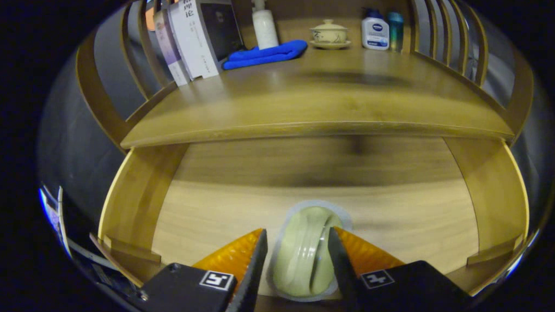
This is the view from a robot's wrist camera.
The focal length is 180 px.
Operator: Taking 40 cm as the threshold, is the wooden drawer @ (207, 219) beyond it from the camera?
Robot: No
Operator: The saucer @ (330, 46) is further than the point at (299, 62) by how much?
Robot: The gap is 3.5 cm.
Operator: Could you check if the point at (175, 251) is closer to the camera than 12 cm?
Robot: No
